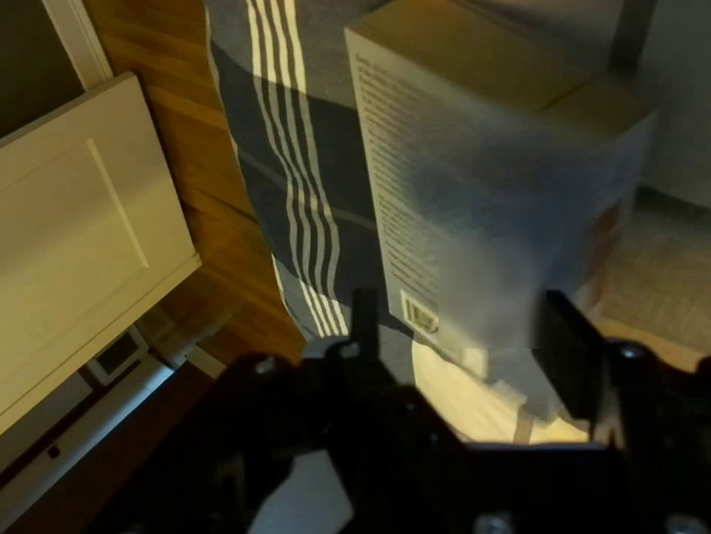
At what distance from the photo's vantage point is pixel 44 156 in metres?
1.539

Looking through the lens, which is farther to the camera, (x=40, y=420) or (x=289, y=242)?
(x=40, y=420)

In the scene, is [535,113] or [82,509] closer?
[535,113]

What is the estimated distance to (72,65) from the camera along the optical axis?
1.615 meters

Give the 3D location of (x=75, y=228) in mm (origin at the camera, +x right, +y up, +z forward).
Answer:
(-901, 123, 1752)

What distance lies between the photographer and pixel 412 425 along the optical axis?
9.2cm

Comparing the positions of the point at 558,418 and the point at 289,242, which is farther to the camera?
the point at 289,242

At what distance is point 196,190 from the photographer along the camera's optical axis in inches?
78.23

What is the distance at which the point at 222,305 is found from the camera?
265.4cm

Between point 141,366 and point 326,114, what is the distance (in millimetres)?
4590

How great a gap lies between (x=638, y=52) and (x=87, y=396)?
4720mm

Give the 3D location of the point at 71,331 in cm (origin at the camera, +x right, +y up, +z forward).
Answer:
(-103.8, -23.4, 198.6)

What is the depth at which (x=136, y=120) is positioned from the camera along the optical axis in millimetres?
1733

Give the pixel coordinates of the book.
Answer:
(468, 193)

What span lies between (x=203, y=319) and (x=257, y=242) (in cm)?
125.6

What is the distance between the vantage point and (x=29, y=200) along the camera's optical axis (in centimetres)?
156.7

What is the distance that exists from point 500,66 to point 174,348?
4.103 metres

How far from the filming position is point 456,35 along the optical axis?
0.594 ft
